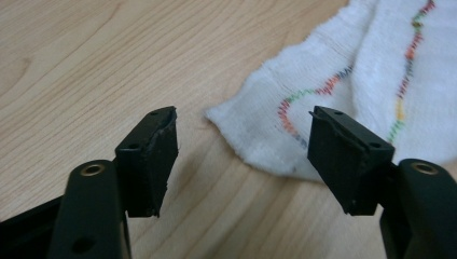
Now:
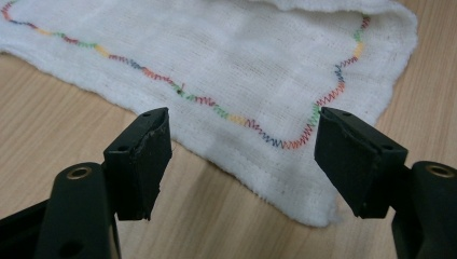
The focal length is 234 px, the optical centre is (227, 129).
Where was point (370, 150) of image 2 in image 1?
on the gripper
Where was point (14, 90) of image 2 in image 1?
[170, 9]
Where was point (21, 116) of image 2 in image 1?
[175, 33]
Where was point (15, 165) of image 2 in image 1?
[167, 75]
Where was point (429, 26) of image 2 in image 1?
out of view
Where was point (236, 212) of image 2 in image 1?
hidden
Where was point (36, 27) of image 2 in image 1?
out of view
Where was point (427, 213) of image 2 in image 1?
on the gripper
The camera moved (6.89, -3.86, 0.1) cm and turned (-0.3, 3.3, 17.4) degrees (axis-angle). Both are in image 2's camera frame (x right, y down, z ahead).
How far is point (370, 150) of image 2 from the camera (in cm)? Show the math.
In image 1: it moves with the camera, so can't triangulate
Estimated depth: about 6.8 cm
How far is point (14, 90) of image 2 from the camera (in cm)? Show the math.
In image 1: (170, 9)
Lens distortion: small
With the camera's turn undone = (170, 9) rotated by (0.3, -3.3, -17.4) degrees = (121, 30)
Shift in x = 121 - 14 = 107 px
Pixels from centre = 121 - 227 = -106 px
Depth = (focal length * move right - pixels from centre * move ahead) / shift = (234 * 6.89 - (-106) * 0.1) / 107 = (1612.26 - (-10.6)) / 107 = 1622.86 / 107 = 15.2 cm
